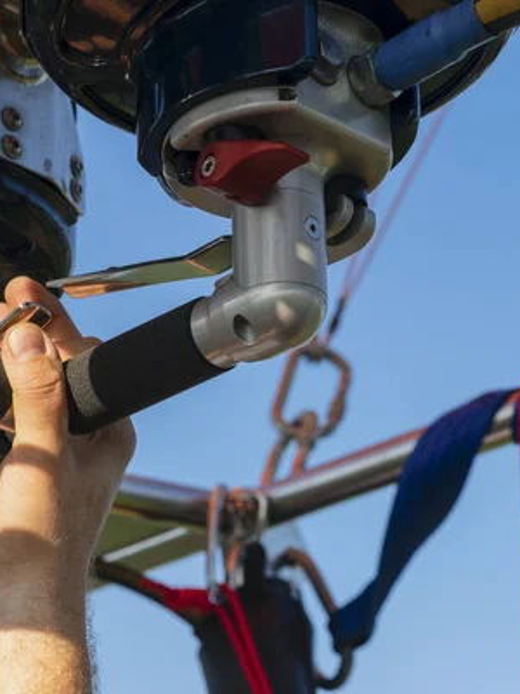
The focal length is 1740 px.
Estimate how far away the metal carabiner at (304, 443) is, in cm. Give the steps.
Edge pixels: (314, 412), (262, 487)
True size ≈ 7.6 cm
Apparent size = √((314 − 262)² + (487 − 412)²) = 91 px
Distance from the camera = focal length × true size ÷ apparent size = 1740 × 7.6 ÷ 91 = 145.3 cm
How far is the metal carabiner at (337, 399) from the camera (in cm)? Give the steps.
Edge pixels: (315, 339), (290, 434)
True size ≈ 8.6 cm
Apparent size = √((315 − 290)² + (434 − 339)²) = 98 px
Distance from the camera = focal length × true size ÷ apparent size = 1740 × 8.6 ÷ 98 = 152.7 cm
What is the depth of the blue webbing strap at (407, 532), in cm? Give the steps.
Edge pixels: (479, 396), (347, 648)
True size ≈ 17.7 cm
Apparent size = √((479 − 347)² + (648 − 396)²) = 284 px
Distance from the camera = focal length × true size ÷ apparent size = 1740 × 17.7 ÷ 284 = 108.4 cm
